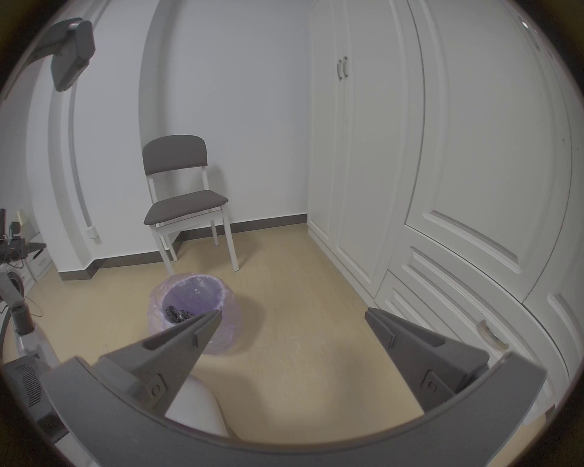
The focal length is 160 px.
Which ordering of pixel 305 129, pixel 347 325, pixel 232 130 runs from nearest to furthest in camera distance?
1. pixel 347 325
2. pixel 232 130
3. pixel 305 129

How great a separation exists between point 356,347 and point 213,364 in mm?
538

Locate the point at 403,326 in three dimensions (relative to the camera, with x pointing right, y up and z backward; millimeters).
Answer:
(55, -46, -61)

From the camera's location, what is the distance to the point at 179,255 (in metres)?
1.01

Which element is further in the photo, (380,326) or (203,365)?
(203,365)

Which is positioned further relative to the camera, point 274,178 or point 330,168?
point 274,178

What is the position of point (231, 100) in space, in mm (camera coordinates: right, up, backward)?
(-425, 930, -854)

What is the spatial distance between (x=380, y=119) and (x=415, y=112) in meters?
0.14

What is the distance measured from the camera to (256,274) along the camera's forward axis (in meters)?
0.88

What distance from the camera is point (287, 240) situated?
3.997 feet

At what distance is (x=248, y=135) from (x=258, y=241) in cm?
79.7

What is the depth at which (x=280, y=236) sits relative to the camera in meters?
1.27

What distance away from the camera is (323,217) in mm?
974

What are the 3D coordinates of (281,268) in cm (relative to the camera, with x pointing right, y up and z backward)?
(-6.2, -20.6, -93.4)

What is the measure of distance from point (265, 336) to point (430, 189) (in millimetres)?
745

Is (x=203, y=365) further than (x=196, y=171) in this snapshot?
No

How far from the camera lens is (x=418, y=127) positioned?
0.30m

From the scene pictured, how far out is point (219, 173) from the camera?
1.07 metres

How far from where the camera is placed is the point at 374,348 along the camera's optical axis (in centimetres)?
48.6

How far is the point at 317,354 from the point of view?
492 mm

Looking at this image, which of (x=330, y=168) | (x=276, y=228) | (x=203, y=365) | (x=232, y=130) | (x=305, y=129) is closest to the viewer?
(x=203, y=365)

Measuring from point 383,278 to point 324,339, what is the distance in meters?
0.33

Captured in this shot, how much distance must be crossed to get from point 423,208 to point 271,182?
1073 mm
